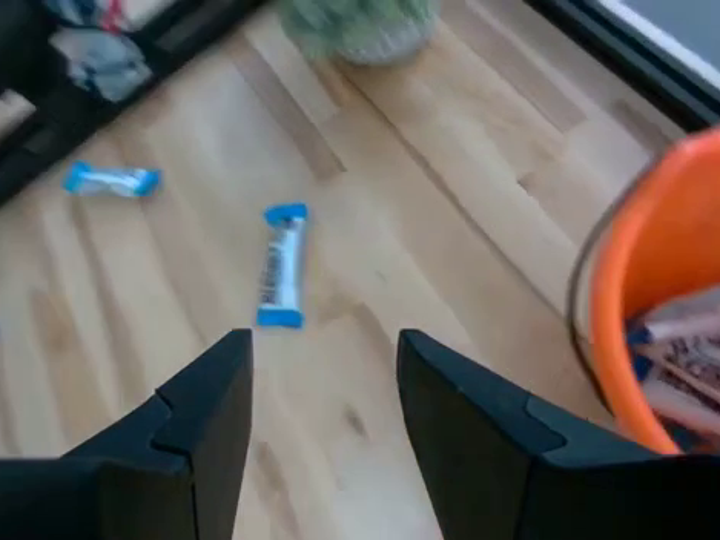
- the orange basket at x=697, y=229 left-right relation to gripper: right
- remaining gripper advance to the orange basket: 121mm
